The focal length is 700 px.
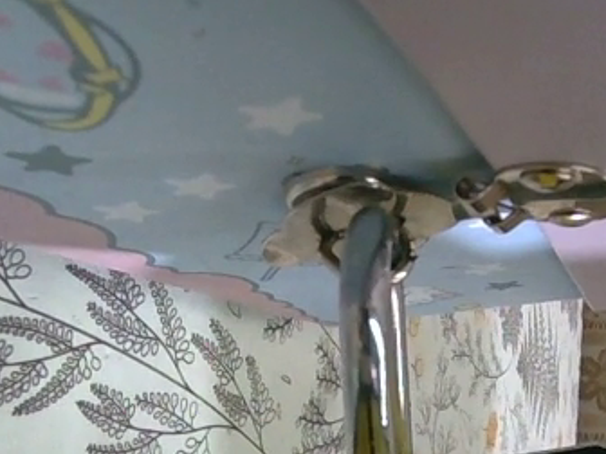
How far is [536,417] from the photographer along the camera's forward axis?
1.480ft

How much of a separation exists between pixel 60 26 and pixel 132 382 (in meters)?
0.089

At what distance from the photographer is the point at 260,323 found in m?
0.164

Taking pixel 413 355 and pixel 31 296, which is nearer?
pixel 31 296

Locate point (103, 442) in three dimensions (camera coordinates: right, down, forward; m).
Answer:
(-0.033, 0.036, 0.121)

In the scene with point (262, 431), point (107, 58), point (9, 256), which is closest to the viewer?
point (107, 58)

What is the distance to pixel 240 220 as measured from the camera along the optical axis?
0.283 feet

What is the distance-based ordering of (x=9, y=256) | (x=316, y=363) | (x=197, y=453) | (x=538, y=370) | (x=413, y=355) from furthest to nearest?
(x=538, y=370) → (x=413, y=355) → (x=316, y=363) → (x=197, y=453) → (x=9, y=256)

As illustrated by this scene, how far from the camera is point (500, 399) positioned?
1.199 feet

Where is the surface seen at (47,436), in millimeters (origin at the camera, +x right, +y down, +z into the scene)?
(-39, 32, 111)

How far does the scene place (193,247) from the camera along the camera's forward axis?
9.9cm

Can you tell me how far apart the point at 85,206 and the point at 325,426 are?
0.125 metres

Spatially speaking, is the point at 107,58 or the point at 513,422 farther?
the point at 513,422

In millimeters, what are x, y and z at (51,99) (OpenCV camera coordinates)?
(-20, -10, 59)

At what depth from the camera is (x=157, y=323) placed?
0.441ft

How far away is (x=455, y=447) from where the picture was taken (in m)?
0.291

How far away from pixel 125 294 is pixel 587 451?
12.6 centimetres

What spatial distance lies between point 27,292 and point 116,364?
0.073 feet

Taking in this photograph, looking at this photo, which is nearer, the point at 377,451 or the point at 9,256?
the point at 377,451

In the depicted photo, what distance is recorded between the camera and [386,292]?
0.217 feet

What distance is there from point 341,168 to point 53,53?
0.088 ft

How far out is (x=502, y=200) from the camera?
66mm
